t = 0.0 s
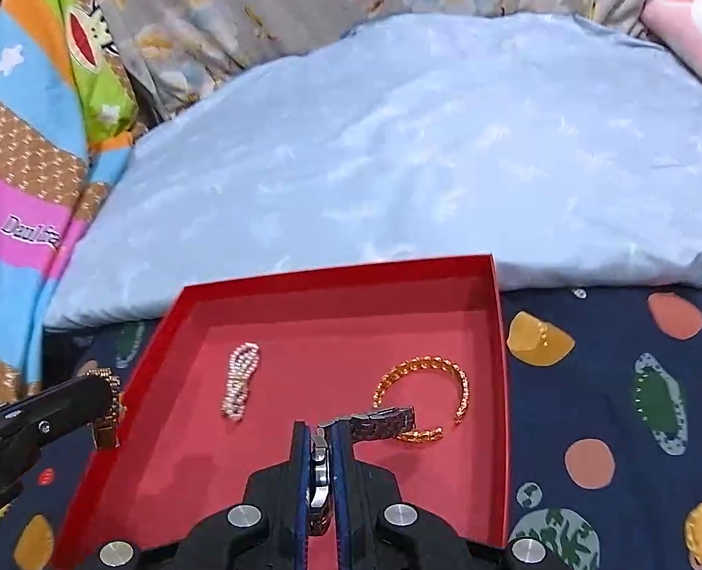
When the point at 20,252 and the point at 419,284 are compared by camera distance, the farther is the point at 20,252.
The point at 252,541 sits seven centimetres from the camera.
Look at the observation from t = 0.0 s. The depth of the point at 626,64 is fifty-six centimetres.
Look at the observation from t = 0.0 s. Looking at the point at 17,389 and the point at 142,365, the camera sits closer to the point at 142,365.
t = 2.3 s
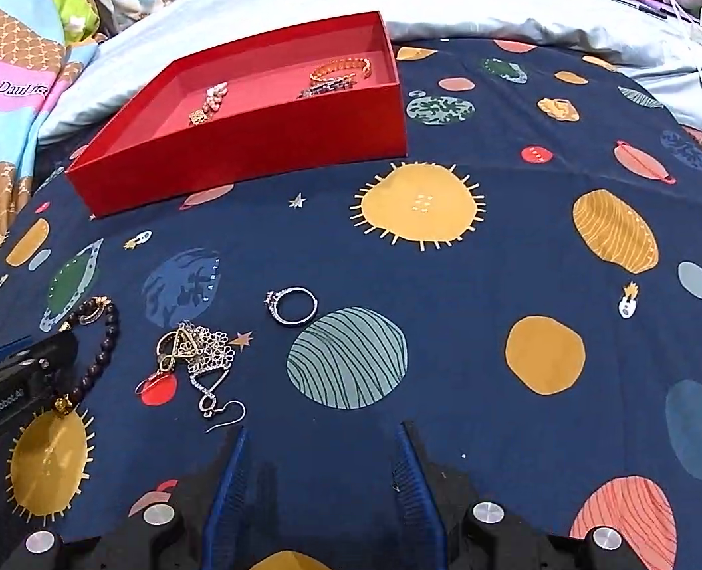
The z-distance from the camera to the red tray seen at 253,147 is twenty-four centimetres.
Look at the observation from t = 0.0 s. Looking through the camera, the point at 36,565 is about nineteen centimetres away.
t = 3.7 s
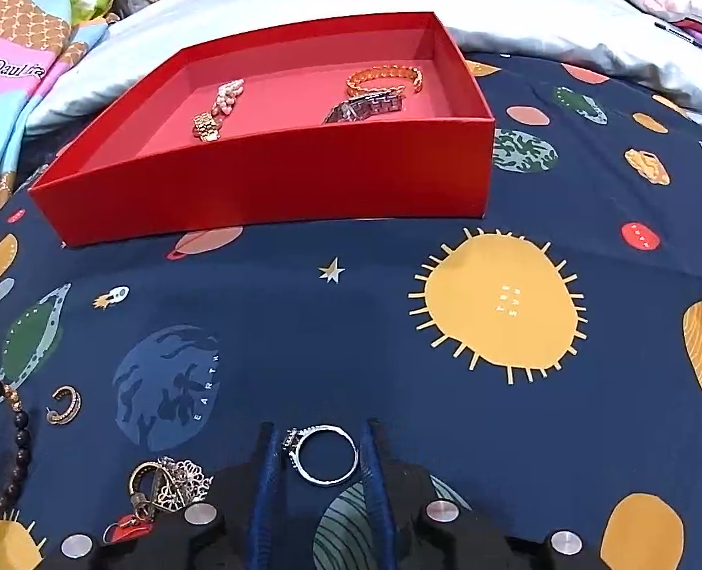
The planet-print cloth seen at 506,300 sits fifteen centimetres from the camera.
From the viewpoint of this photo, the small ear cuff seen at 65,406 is fourteen centimetres away.
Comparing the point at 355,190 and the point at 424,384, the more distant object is the point at 355,190.
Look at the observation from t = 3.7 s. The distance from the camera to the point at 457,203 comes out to seventeen centimetres.
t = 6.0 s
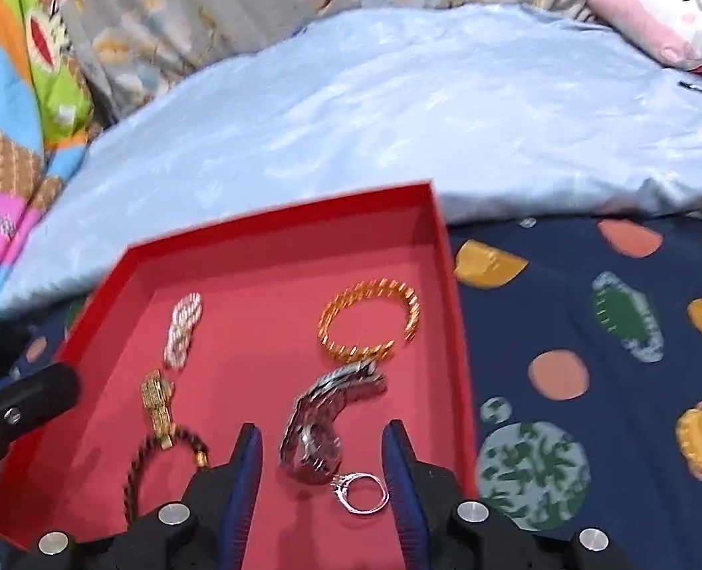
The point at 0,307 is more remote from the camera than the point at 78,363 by twelve centimetres.
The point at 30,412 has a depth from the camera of ten centimetres.
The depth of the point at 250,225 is twenty-eight centimetres.
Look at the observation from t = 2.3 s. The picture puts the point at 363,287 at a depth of eighteen centimetres.
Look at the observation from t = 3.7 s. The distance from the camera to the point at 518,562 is six centimetres.
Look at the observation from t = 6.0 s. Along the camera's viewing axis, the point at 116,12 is seventy-six centimetres out.
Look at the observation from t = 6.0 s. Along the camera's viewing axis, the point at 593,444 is fifteen centimetres out.
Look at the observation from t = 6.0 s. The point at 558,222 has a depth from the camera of twenty-six centimetres.
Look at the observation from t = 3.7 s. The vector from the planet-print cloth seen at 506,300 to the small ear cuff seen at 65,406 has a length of nineteen centimetres.
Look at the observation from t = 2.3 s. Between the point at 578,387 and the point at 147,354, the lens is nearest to the point at 578,387.
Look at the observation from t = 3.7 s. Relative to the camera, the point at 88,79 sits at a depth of thirty-nine centimetres.
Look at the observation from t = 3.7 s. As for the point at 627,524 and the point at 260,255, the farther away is the point at 260,255.
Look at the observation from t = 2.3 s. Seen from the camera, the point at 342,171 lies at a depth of twenty-four centimetres.
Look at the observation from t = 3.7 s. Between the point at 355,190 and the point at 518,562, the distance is fifteen centimetres.
